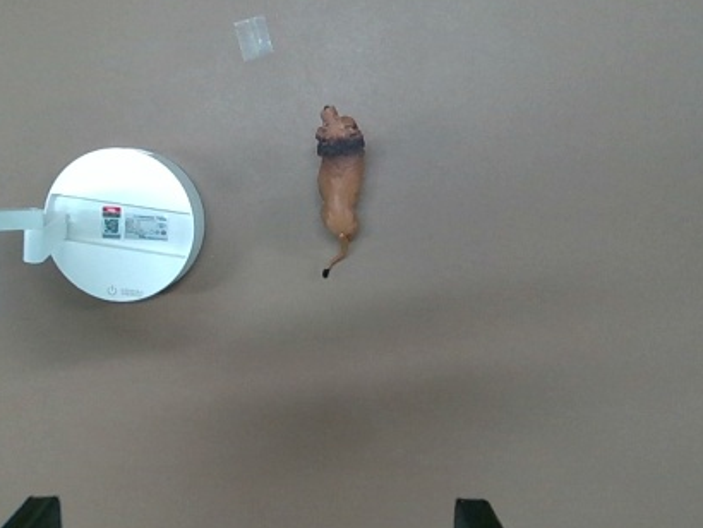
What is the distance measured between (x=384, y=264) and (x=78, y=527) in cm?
35.4

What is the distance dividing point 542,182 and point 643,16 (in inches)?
5.55

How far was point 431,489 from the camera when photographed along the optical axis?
22.03 inches

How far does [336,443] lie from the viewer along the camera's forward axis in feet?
1.817

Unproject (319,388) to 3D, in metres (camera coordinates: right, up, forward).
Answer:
(-0.027, -0.102, 0.547)

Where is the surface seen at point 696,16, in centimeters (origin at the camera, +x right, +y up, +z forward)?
(25.5, 18.3, 50.8)

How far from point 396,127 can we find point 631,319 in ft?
0.785

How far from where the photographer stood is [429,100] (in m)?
0.516

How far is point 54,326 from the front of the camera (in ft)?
1.772

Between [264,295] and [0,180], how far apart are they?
0.237 metres

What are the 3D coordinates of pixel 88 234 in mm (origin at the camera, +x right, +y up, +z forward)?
(-203, 23, 498)

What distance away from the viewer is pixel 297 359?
544mm

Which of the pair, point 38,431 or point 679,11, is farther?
point 38,431

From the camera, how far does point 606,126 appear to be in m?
0.519

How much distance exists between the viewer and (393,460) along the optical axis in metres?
0.556

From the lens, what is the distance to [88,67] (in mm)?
511

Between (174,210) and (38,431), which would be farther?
(38,431)

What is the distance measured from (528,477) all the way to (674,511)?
0.122 meters

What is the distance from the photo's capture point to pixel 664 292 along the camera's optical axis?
0.537 meters

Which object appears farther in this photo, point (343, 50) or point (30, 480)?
point (30, 480)

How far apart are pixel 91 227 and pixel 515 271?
332 mm
